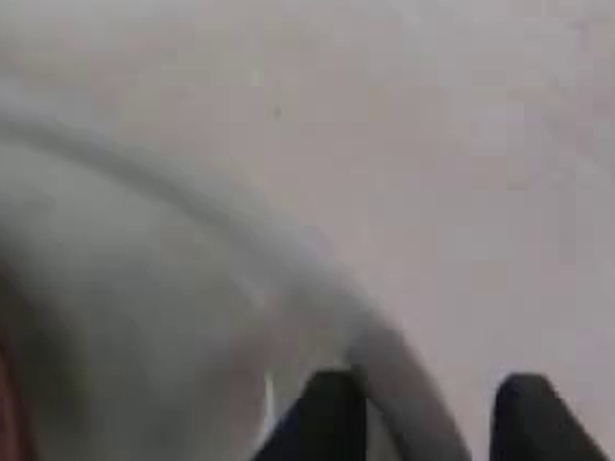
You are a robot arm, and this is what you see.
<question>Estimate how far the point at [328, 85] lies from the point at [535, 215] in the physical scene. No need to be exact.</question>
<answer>The distance is about 36 mm.</answer>
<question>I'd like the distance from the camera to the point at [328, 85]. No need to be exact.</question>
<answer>It's about 146 mm away.</answer>
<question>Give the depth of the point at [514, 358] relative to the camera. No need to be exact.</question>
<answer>Maybe 161 mm.</answer>
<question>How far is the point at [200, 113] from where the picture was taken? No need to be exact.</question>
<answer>Its depth is about 147 mm.</answer>
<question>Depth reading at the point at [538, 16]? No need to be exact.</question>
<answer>That's 142 mm.</answer>
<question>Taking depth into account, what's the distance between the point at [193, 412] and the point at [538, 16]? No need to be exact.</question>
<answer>It comes to 73 mm.</answer>
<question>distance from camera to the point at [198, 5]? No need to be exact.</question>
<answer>The camera is 142 mm from the point at [198, 5].</answer>
